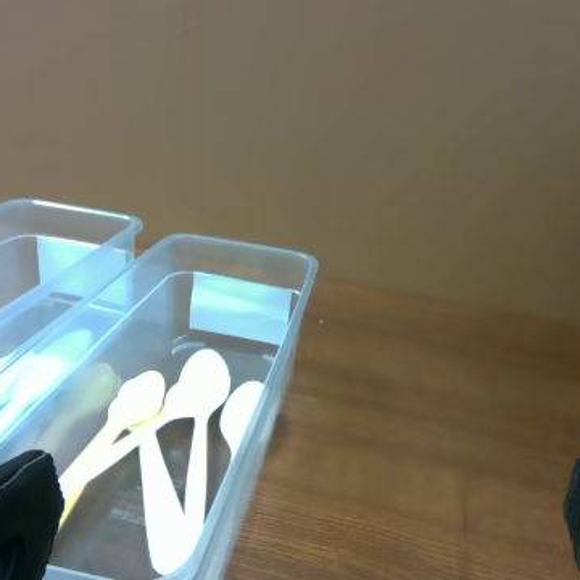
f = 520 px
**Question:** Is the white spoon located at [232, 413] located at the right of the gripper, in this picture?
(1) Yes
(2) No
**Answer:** 2

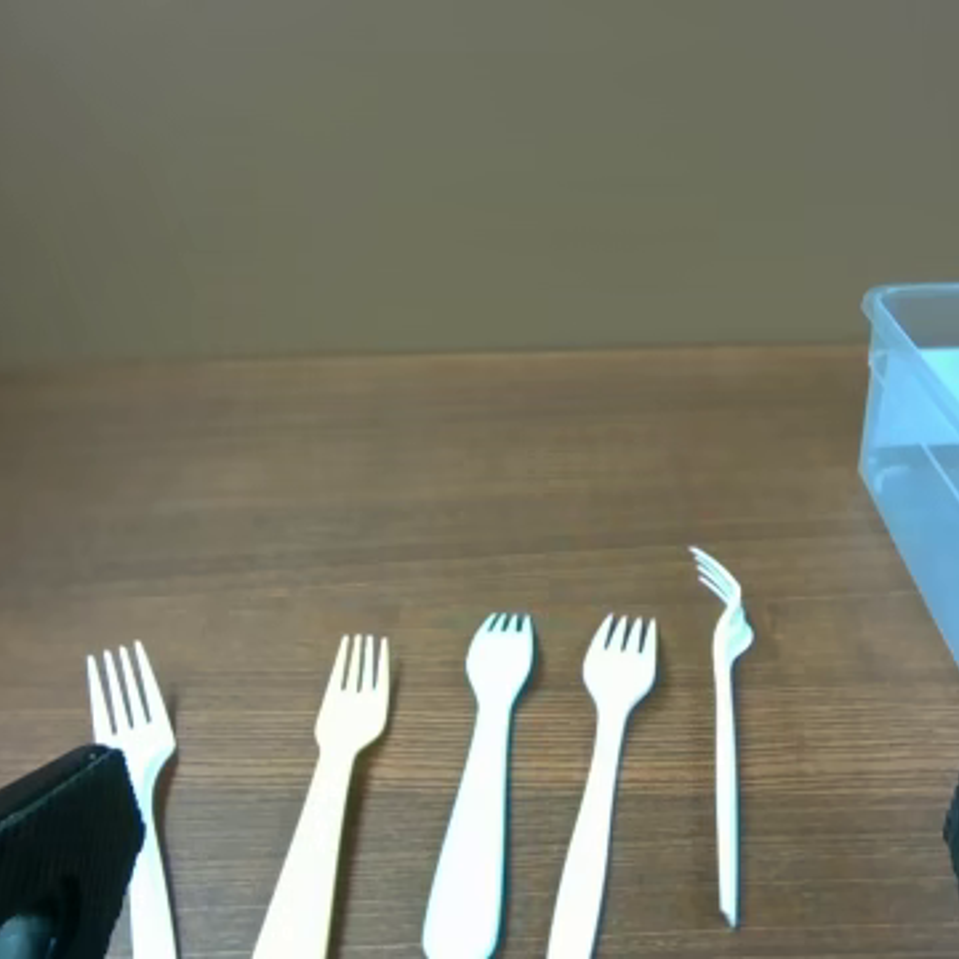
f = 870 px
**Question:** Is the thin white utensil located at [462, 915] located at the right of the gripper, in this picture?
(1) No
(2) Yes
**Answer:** 1

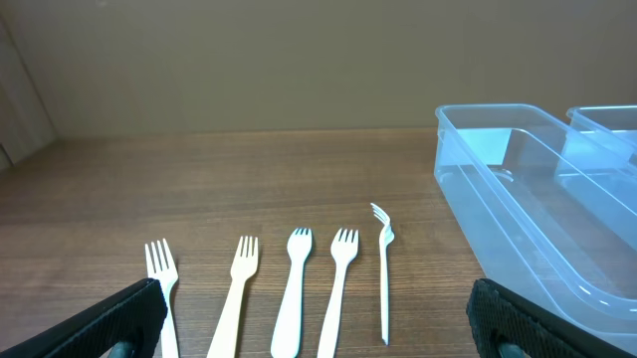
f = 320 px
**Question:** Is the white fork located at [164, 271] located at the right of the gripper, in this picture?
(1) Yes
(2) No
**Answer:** 2

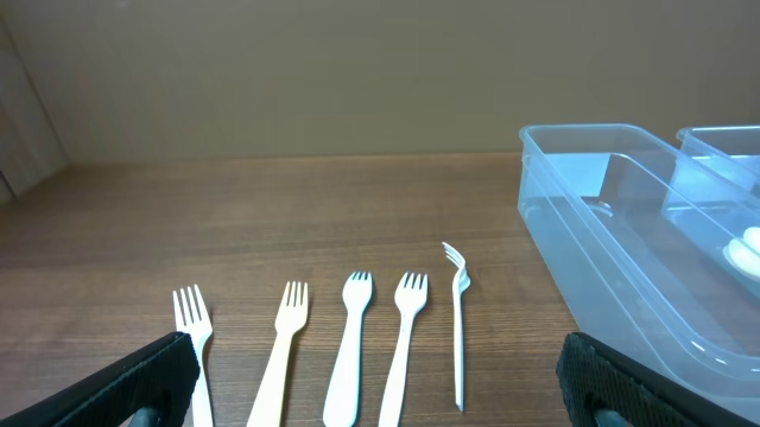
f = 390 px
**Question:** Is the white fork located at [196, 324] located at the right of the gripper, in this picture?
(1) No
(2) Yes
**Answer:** 1

